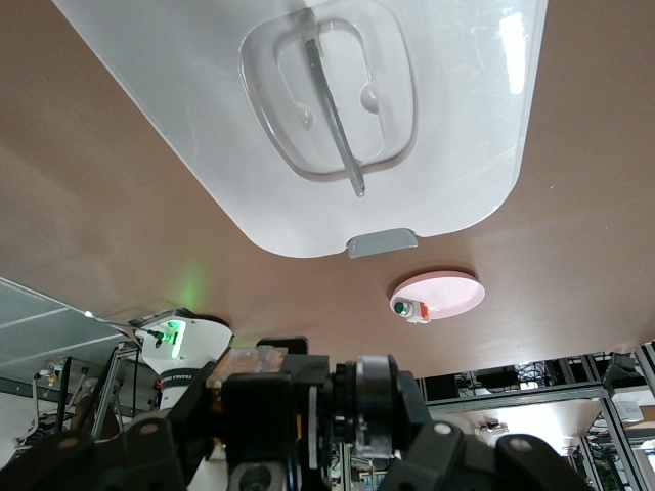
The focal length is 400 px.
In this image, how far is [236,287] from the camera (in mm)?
753

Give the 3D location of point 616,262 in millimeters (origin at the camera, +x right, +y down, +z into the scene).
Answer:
(510, 22, 701)

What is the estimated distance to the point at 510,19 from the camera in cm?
20.0

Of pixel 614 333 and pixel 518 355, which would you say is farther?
pixel 518 355

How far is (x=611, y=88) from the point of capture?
0.41 meters

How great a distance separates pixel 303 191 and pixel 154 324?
0.69 metres

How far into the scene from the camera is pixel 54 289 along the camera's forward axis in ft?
2.45

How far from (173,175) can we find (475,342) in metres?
0.84

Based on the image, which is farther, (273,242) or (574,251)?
(574,251)

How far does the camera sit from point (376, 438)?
129mm

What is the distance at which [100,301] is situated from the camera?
0.79m

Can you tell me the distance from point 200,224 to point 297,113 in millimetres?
382

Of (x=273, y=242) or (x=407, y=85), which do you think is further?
(x=273, y=242)

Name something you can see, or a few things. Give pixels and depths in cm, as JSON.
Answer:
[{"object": "orange switch", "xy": [300, 420], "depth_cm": 13.0}]

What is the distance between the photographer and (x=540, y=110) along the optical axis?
1.412ft

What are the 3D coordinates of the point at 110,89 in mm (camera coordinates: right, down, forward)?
(-223, -162, 397)

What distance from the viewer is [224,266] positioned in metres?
0.68

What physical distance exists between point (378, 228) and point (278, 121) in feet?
0.45
